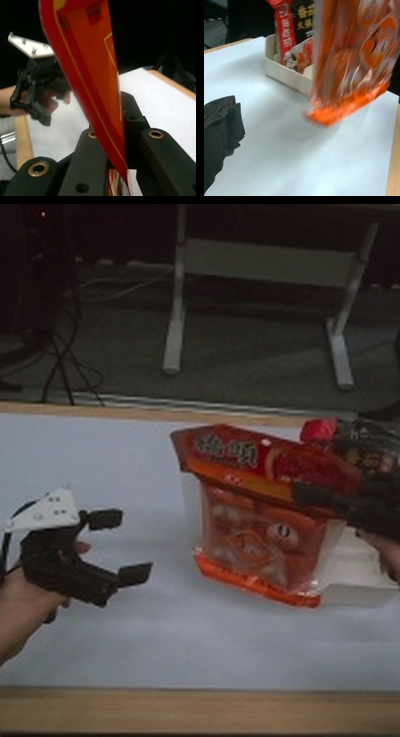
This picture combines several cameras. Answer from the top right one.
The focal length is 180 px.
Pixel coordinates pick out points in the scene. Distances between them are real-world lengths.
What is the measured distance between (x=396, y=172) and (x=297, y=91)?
25.7 centimetres

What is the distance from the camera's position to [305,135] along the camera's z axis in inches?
12.70

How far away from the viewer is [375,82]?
9.07 inches

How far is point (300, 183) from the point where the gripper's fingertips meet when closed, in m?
0.178

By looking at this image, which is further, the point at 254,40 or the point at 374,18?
the point at 254,40

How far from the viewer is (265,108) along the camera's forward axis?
1.169 ft

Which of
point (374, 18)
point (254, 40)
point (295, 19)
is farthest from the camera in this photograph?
point (254, 40)

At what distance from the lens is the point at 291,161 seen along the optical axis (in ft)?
0.900

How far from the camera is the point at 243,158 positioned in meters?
0.261

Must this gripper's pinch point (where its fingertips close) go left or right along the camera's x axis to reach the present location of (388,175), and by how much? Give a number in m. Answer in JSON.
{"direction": "right", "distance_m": 0.134}

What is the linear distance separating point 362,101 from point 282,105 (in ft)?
0.615

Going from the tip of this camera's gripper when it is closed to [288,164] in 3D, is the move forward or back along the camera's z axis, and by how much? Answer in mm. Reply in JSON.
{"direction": "forward", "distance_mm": 156}

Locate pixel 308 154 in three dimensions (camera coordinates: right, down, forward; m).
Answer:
(0.011, 0.092, 0.292)

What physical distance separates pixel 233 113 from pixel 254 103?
0.936 feet

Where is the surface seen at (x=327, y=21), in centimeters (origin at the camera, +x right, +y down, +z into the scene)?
(2.2, -6.6, 15.1)

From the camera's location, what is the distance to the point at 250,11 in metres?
1.361

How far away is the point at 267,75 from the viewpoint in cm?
45.0

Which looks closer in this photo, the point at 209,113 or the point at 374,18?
the point at 209,113

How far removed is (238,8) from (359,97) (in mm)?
1423

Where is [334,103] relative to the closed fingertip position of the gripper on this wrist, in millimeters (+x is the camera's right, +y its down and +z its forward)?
(26, -1, 93)

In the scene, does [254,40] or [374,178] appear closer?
[374,178]

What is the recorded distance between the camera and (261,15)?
1373mm

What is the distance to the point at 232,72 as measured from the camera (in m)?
0.428

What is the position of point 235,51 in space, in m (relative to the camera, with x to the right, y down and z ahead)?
(-0.191, -0.133, 0.512)

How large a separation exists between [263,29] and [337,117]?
1.411m

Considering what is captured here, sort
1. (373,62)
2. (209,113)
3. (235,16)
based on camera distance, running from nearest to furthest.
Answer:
1. (209,113)
2. (373,62)
3. (235,16)

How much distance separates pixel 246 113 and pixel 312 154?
0.141m
